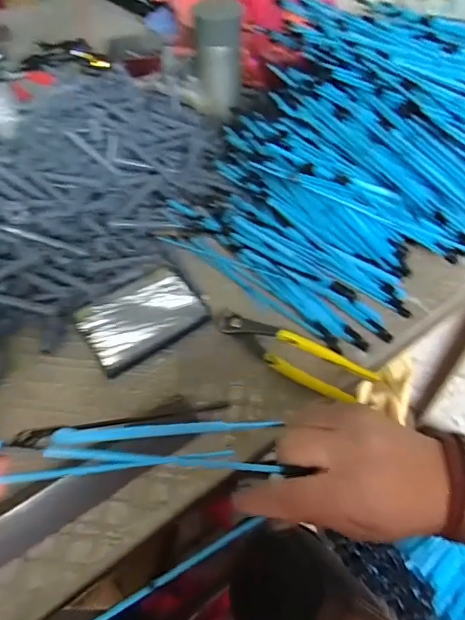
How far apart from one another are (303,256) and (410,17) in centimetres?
33.8

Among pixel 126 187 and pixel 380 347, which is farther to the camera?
pixel 126 187

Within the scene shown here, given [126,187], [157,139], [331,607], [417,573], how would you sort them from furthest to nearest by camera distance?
[417,573] > [157,139] > [126,187] > [331,607]

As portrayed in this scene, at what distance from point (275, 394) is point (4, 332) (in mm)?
294

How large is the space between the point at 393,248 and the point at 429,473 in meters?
0.294

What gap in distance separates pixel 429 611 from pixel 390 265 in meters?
0.709

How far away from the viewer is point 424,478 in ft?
0.875

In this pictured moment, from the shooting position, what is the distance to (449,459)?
0.274 m

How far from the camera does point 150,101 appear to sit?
66.5 cm

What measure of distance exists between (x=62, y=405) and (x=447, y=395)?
0.846 m

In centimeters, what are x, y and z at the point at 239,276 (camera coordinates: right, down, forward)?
(0.9, -3.9, 51.4)

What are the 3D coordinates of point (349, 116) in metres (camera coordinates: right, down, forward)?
(0.132, -0.218, 0.496)

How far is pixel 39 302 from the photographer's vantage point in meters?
0.485

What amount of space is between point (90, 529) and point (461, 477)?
285 millimetres

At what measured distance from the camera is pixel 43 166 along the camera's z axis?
0.573 meters

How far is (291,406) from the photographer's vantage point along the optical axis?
0.413 meters

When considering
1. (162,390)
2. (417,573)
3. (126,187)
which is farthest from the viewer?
(417,573)

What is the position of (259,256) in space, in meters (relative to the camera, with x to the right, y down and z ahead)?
(0.032, -0.064, 0.524)

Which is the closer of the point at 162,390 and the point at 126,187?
the point at 162,390

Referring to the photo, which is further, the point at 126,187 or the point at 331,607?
the point at 126,187

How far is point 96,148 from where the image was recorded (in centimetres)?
58.3

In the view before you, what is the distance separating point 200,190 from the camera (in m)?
0.611

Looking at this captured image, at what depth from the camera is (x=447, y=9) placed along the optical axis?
0.579 m
